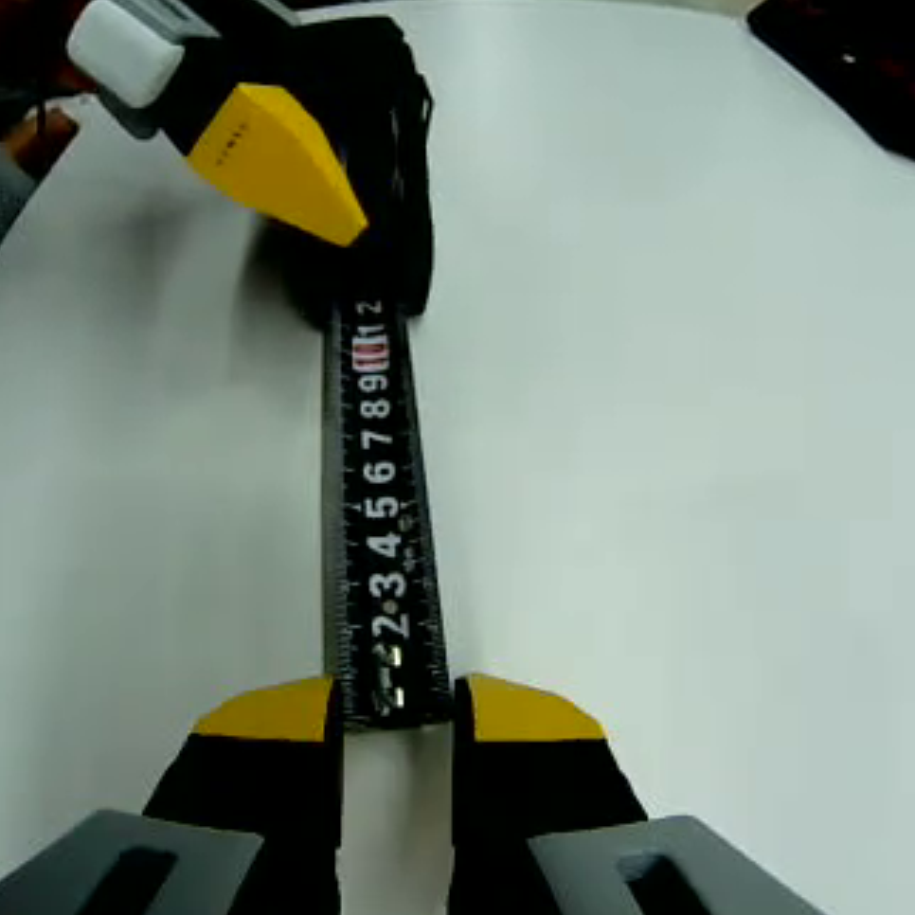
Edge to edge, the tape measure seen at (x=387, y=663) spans 2.3 centimeters.
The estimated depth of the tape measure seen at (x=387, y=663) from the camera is 11.2 centimeters.
